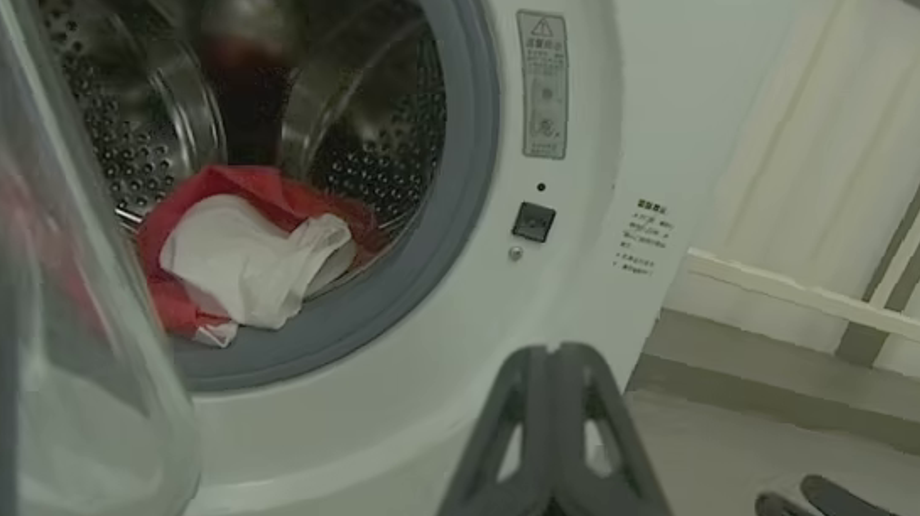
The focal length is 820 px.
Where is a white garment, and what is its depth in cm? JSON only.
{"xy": [245, 265], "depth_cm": 54.8}
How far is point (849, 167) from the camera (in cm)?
166.1
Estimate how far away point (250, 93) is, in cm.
76.6
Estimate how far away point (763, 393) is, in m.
1.621
